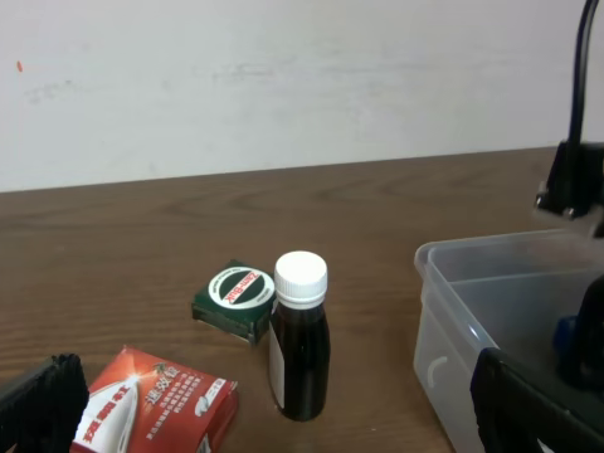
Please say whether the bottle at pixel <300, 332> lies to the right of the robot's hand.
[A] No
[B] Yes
[B] Yes
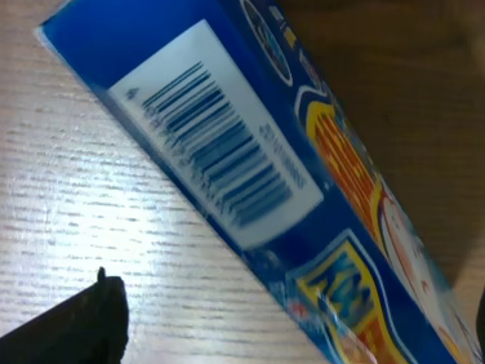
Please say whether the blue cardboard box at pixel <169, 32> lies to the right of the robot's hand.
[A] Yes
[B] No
[B] No
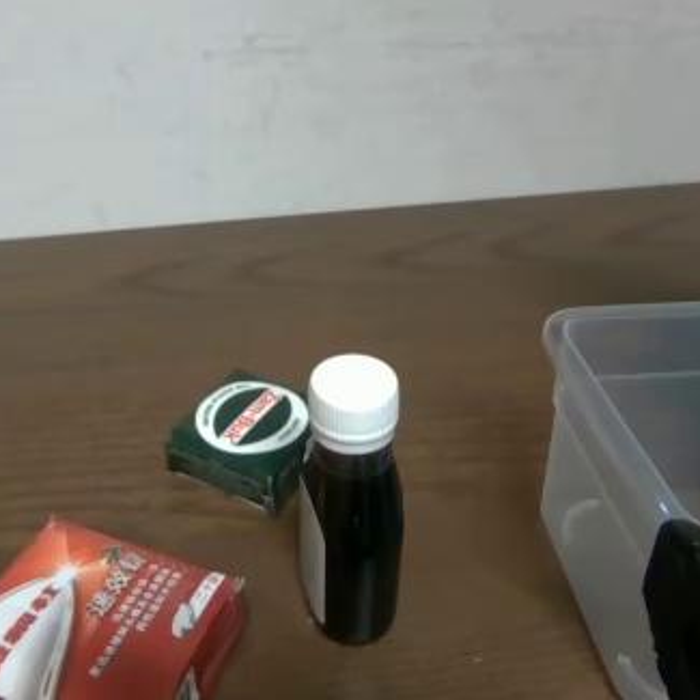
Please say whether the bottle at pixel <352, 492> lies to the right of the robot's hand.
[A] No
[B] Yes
[B] Yes
